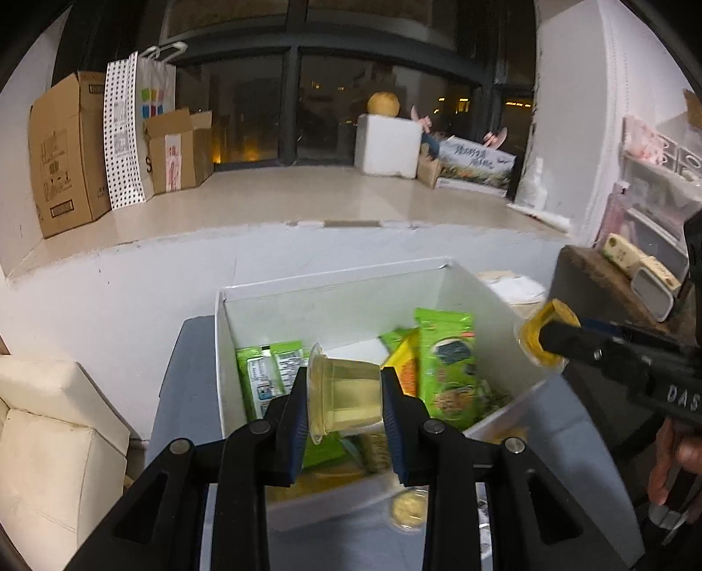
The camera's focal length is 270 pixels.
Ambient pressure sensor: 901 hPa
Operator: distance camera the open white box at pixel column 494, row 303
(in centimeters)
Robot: ~28.0 cm.
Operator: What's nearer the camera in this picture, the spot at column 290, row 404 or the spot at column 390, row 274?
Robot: The spot at column 290, row 404.
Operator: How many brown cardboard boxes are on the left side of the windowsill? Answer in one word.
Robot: Two
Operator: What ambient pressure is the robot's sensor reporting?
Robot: 901 hPa
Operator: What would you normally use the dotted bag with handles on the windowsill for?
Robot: Carrying things
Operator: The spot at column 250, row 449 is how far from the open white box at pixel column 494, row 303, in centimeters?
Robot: ~29.1 cm.
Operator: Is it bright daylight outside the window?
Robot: No, it's dark outside
